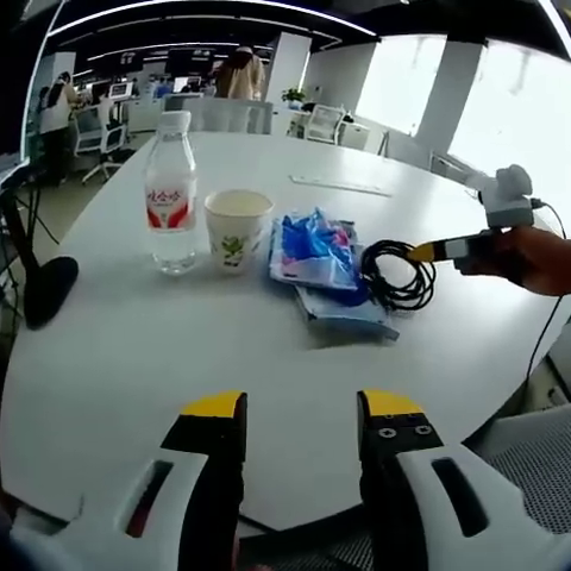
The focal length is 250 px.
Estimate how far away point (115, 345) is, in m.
0.18
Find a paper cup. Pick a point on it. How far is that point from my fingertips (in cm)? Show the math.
Where the fingertips would meet: pixel (297, 380), depth ~ 12.4 cm
Paper cup: pixel (232, 231), depth ~ 24.1 cm
Ahead = object depth - fingertip depth = 24.1 - 12.4 = 11.7 cm
Right of the fingertips ~ -6.7 cm
Down from the fingertips ~ -10.3 cm
Straight-line distance = sqrt(ahead**2 + right**2 + down**2) = sqrt(11.7**2 + (-6.7)**2 + (-10.3)**2) = 17.0 cm
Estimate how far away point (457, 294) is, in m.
0.37
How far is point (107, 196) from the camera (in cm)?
36.1
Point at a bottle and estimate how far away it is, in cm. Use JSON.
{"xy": [171, 169], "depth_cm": 18.7}
